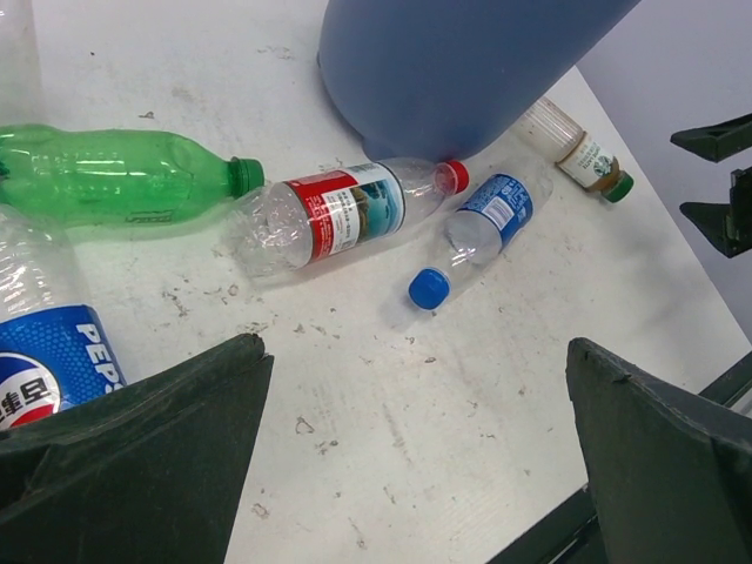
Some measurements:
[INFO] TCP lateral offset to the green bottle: left by 19.6 cm
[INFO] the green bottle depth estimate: 31.2 cm
